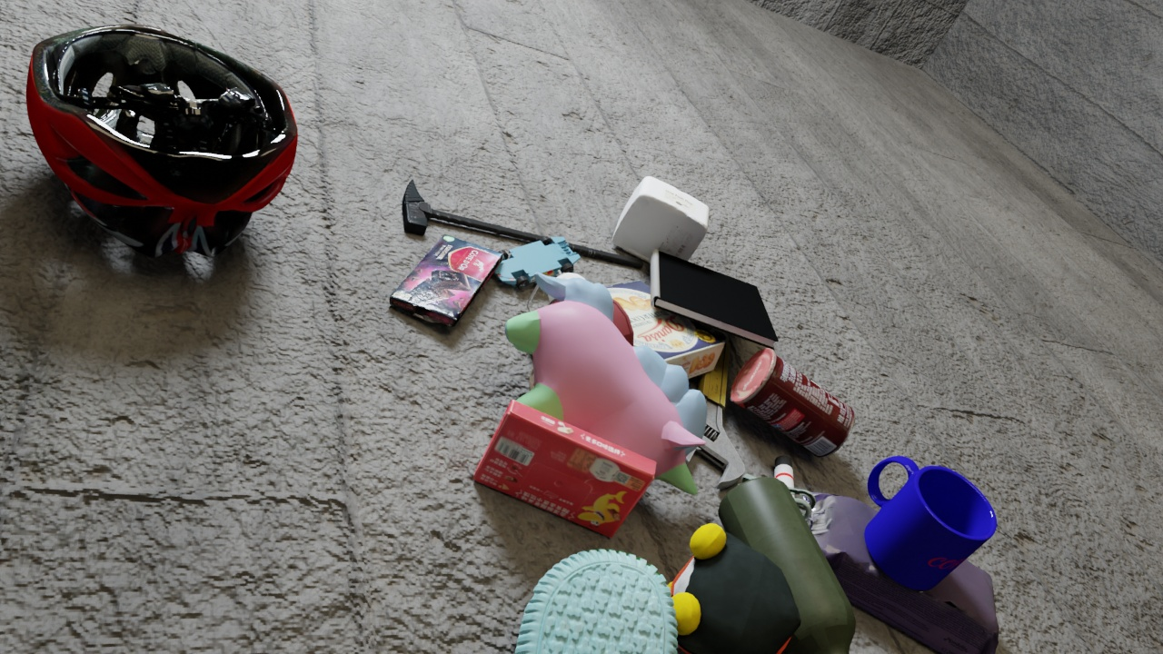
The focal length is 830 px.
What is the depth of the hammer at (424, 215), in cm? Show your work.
Edges: (405, 188), (641, 268)
Real size across the line of sight ≈ 31.4 cm
Size in the image = √((641 − 405)² + (268 − 188)²) = 249 px
Distance from the camera = focal length × real size / size in the image = 830 × 31.4 / 249 = 104.7 cm
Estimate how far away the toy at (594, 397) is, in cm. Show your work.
Edges: (505, 323), (703, 434)
Real size across the line of sight ≈ 20.7 cm
Size in the image = √((703 − 505)² + (434 − 323)²) = 227 px
Distance from the camera = focal length × real size / size in the image = 830 × 20.7 / 227 = 75.7 cm
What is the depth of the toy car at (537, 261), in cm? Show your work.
Edges: (497, 278), (577, 252)
Real size across the line of sight ≈ 9.9 cm
Size in the image = √((577 − 497)² + (278 − 252)²) = 84 px
Distance from the camera = focal length × real size / size in the image = 830 × 9.9 / 84 = 97.8 cm
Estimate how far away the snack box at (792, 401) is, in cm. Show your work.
Edges: (741, 368), (843, 443)
Real size across the line of sight ≈ 14.2 cm
Size in the image = √((843 − 741)² + (443 − 368)²) = 127 px
Distance from the camera = focal length × real size / size in the image = 830 × 14.2 / 127 = 92.8 cm
